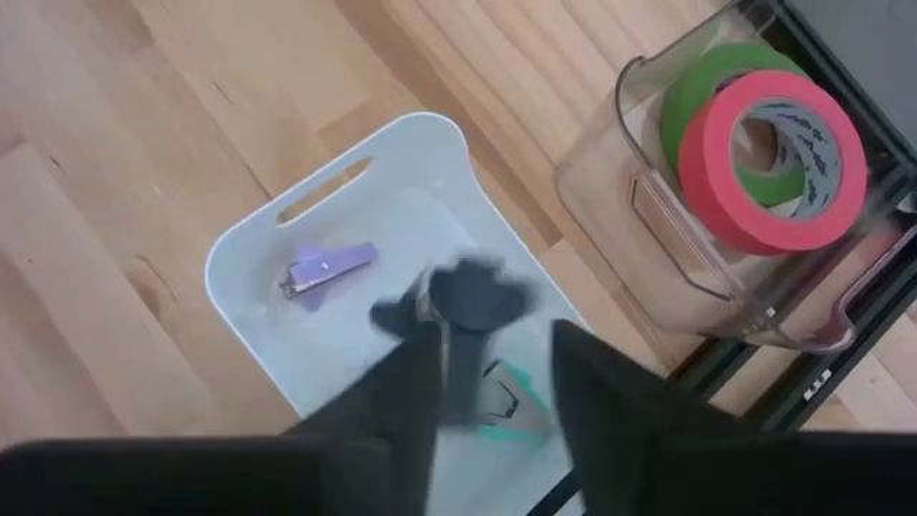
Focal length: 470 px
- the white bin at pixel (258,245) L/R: left
